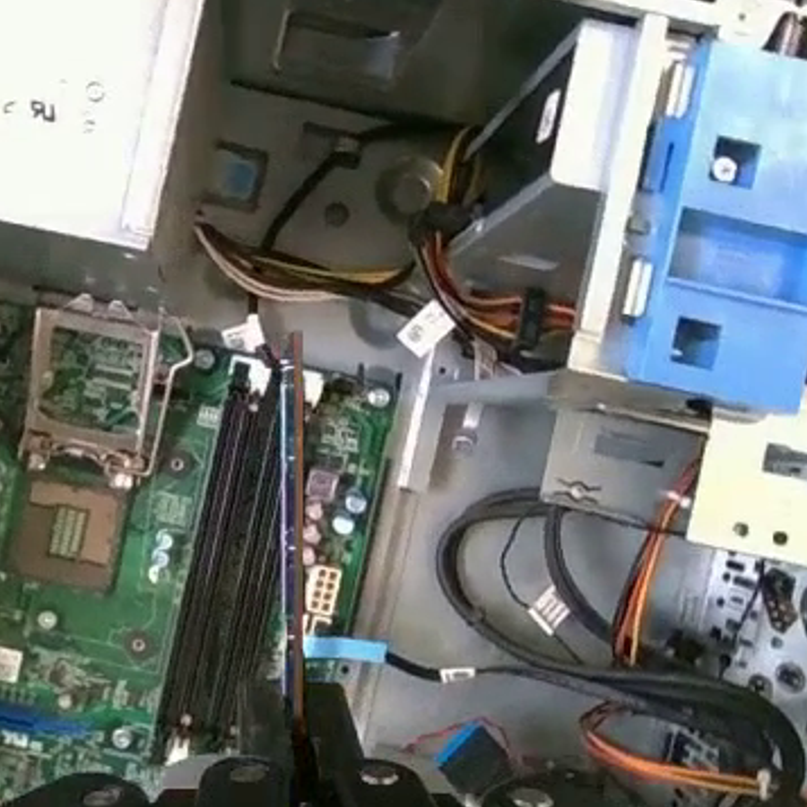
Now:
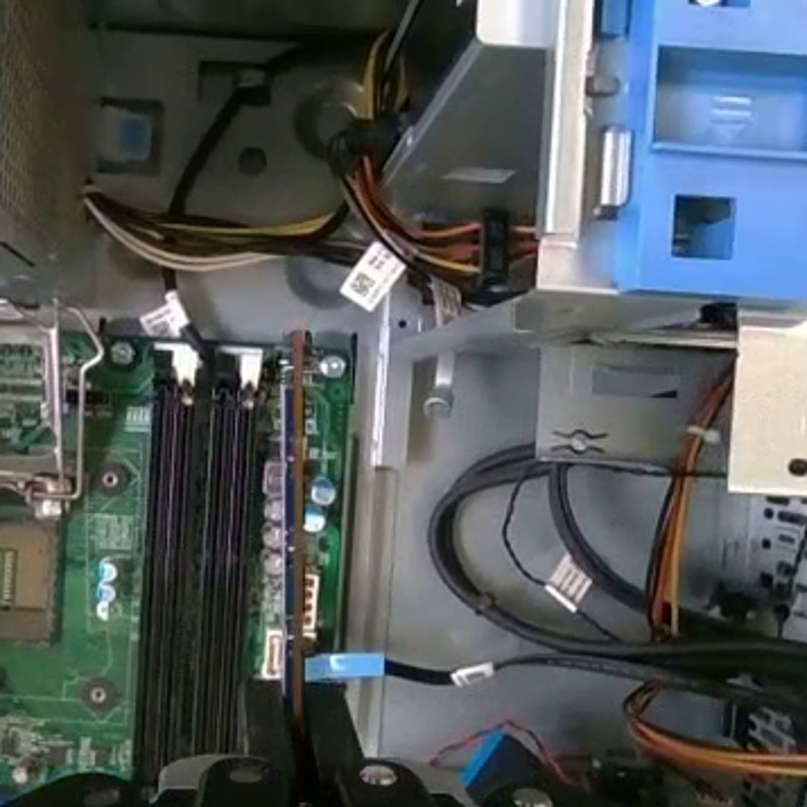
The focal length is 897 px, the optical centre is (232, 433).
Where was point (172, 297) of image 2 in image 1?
[254, 319]
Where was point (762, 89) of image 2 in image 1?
[754, 247]
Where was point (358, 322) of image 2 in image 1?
[405, 363]
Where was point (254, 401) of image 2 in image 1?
[310, 416]
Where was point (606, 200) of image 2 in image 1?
[628, 310]
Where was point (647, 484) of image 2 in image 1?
[627, 534]
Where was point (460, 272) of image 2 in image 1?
[498, 336]
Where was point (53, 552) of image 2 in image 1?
[119, 518]
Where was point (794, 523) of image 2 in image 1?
[745, 587]
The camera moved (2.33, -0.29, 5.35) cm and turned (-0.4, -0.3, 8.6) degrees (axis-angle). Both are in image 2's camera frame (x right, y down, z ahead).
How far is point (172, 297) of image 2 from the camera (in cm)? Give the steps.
In image 1: (254, 319)
Lens distortion: small
Corrected for the turn = (254, 319) rotated by (0.4, 0.3, -8.6) degrees = (241, 310)
Shift in x = 241 − 172 = 69 px
Pixels from centre = 241 − 232 = 9 px
Depth = (focal length × move right − pixels from centre × move ahead) ÷ shift = (897 × 2.33 − 9 × 5.35) ÷ 69 = (2090.01 − 48.15) ÷ 69 = 2041.86 ÷ 69 = 29.6 cm
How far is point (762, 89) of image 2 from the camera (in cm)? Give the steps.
In image 1: (754, 247)
Lens distortion: small
Corrected for the turn = (754, 247) rotated by (0.4, 0.3, -8.6) degrees = (727, 163)
Shift in y = 163 − 89 = 74 px
Pixels from centre = 163 − 433 = -270 px
Depth = (focal length × move down − pixels from centre × move ahead) ÷ shift = (897 × (-0.29) − (-270) × 5.35) ÷ 74 = (-260.13 − (-1444.5)) ÷ 74 = 1184.37 ÷ 74 = 16.0 cm
